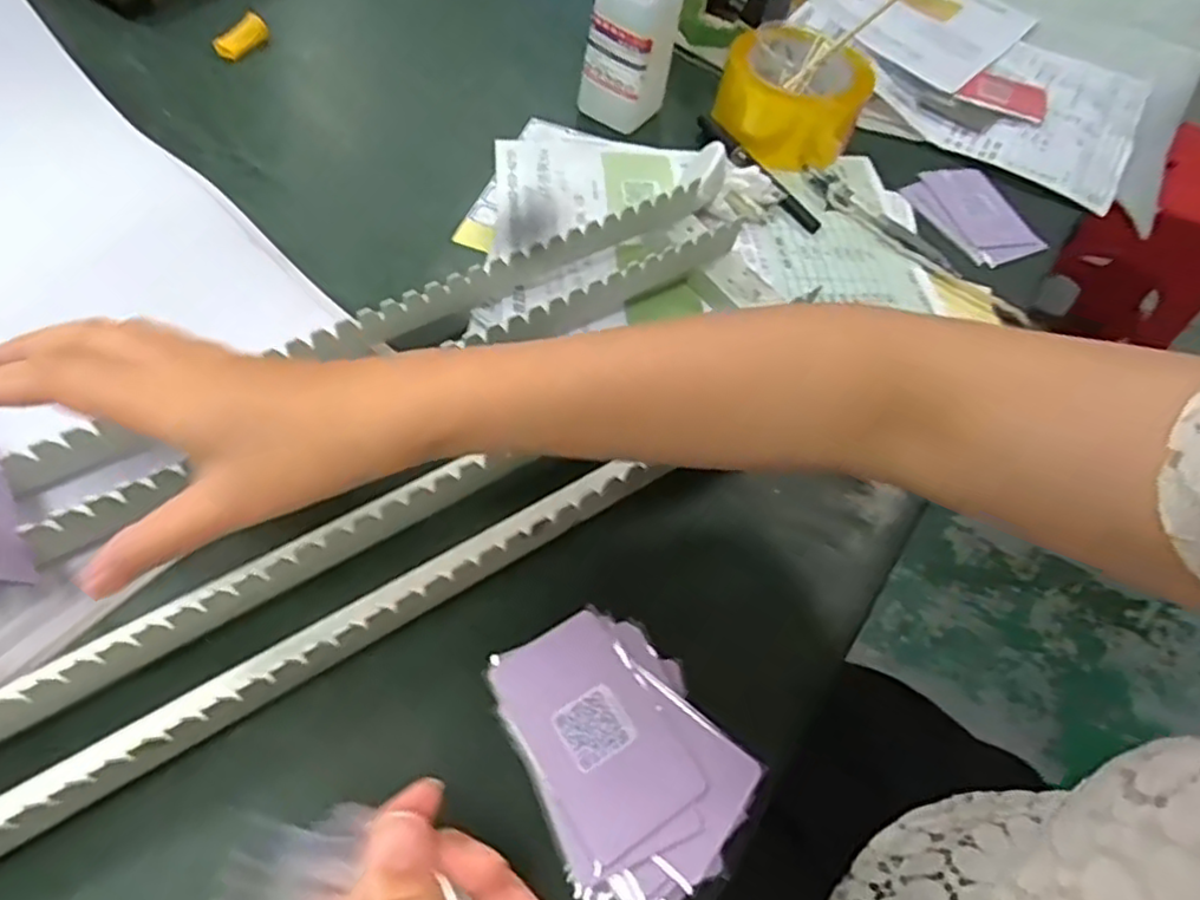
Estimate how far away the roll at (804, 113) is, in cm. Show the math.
Edges: (722, 72), (855, 126)
Real span ≈ 11.2 cm
Span in the image = √((855 - 722)² + (126 - 72)²) = 144 px
Focal length ≈ 760 px
Depth = focal length × real span / span in the image = 760 × 11.2 / 144 = 59.1 cm
